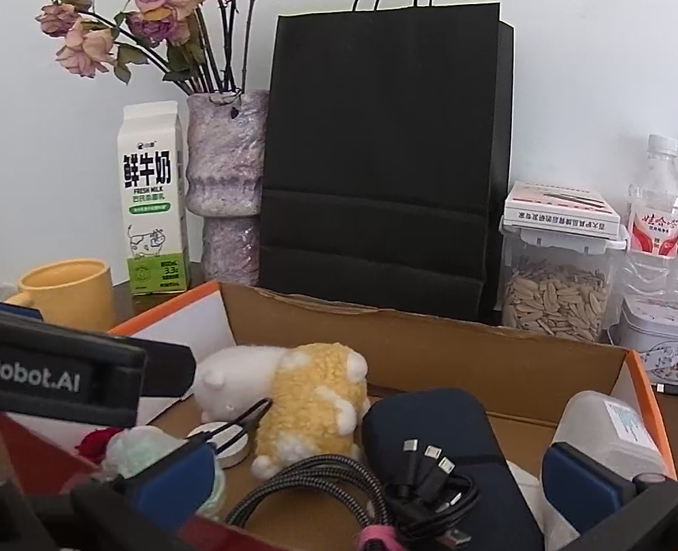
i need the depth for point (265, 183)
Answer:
56.3 centimeters
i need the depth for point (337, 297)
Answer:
54.4 centimeters
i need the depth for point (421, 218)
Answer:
48.4 centimeters
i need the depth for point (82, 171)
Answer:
87.4 centimeters
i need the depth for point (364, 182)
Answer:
50.6 centimeters
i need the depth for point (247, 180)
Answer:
57.2 centimeters
